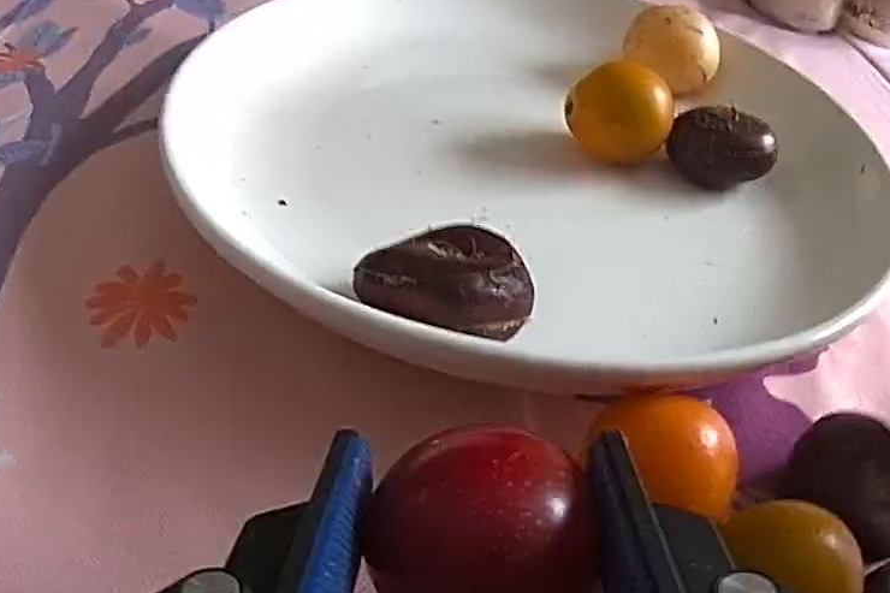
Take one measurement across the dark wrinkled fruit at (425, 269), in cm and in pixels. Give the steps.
Actual size: about 4.2 cm
Edge pixels: (365, 255), (533, 294)
Size in pixels = sqrt((533 - 365)^2 + (294 - 255)^2) = 172 px
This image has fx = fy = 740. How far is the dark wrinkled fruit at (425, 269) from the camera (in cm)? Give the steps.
Depth = focal length * actual size / size in pixels = 740 * 4.2 / 172 = 18.1 cm
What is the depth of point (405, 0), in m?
0.32
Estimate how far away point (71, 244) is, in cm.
21.4
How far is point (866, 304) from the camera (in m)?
0.17
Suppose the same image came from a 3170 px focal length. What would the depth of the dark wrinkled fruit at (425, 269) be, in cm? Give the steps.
Depth = focal length * actual size / size in pixels = 3170 * 4.2 / 172 = 77.4 cm
